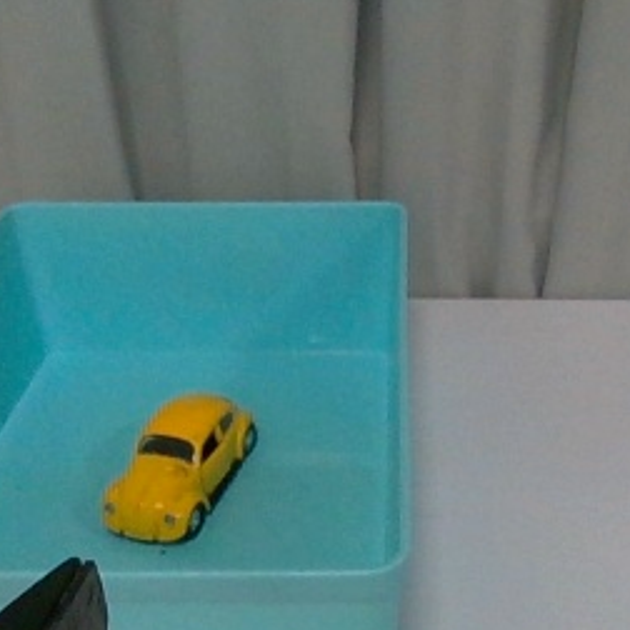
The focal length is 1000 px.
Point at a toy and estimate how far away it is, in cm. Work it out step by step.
Pixel: (193, 443)
Edge pixels: (133, 539), (224, 398)
Size in the image = √((224 − 133)² + (539 − 398)²) = 168 px
Real size ≈ 8.1 cm
Distance from the camera = focal length × real size ÷ size in the image = 1000 × 8.1 ÷ 168 = 48.2 cm
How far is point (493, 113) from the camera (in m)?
0.606
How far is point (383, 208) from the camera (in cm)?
57.1
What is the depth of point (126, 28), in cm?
58.8
